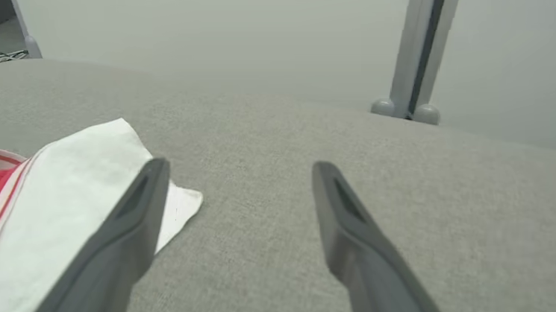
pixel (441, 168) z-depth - 0.288 metres.
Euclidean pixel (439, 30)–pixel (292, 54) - 0.235 metres.
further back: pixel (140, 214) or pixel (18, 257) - Pixel (18, 257).
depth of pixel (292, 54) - 0.649 metres.
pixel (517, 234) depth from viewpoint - 0.231 metres.
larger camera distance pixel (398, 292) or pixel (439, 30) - Pixel (439, 30).
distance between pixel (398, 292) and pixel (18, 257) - 0.187 metres.
